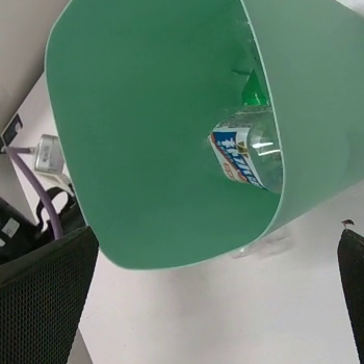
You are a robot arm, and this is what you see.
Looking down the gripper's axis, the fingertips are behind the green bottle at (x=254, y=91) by 12.3 in.
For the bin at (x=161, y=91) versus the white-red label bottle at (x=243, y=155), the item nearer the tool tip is the white-red label bottle.
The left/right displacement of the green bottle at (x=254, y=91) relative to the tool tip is 1.1 in right.
